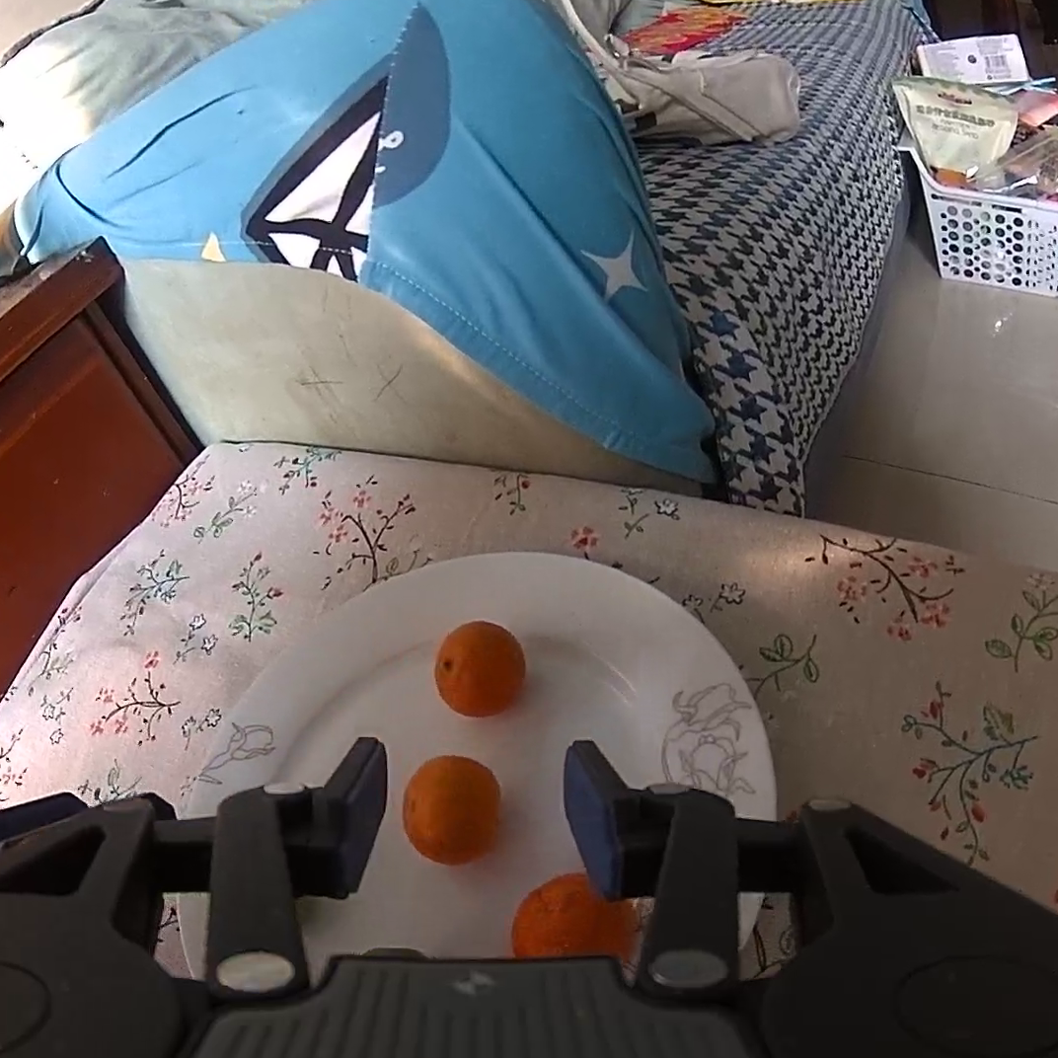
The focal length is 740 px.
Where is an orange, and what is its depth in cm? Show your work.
Pixel: (478, 657)
Edge pixels: (480, 621), (480, 717)
Size in pixels = 717 - 621 = 96 px
Actual size ≈ 3.2 cm
Distance = focal length * actual size / size in pixels = 740 * 3.2 / 96 = 24.7 cm
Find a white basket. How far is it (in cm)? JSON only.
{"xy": [1015, 252], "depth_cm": 74.0}
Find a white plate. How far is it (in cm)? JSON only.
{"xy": [626, 670], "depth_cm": 23.4}
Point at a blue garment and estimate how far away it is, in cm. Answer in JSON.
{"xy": [417, 135], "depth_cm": 21.4}
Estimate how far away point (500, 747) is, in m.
0.240
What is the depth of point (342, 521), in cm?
34.8
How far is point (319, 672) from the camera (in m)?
0.282
